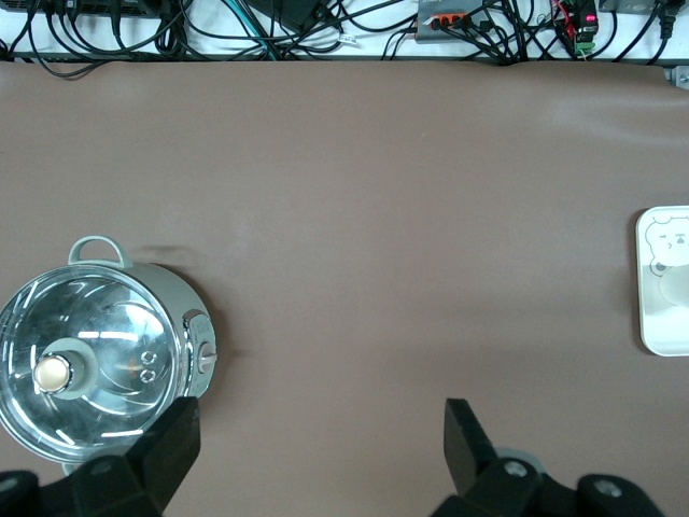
> Report the depth value at the spot at [539, 122]. In cm, please. No need to be exact. Tell me briefly.
Around 63 cm.
> ok so the spot at [125, 264] and the spot at [390, 276], which one is further away from the camera in this shot
Tell me briefly.
The more distant is the spot at [390, 276].
> From where this photo was taken, how far away is the spot at [588, 140]? In cm, please. No need to be exact. Tell me briefly.
Roughly 63 cm.
> Determine whether the spot at [130, 168] is positioned at a distance of less than 90 cm from the camera. (Y/N)
Y
> Can you tell how far the spot at [299, 113] is from the camera? In cm, please. No need to be exact. Tell me briefly.
Close to 64 cm.
> Next, the distance between the spot at [390, 276] and the spot at [299, 113]. In cm, please. No need to be exact. Tell me briefly.
approx 29 cm
> Work out how far the spot at [286, 278] is from the spot at [588, 140]. In cm, please. No need to be exact. Tell me briefly.
Around 50 cm.
> What distance separates the spot at [286, 278] from the camera? In cm, please. No need to be exact. Tell me briefly.
The camera is 64 cm from the spot at [286, 278].
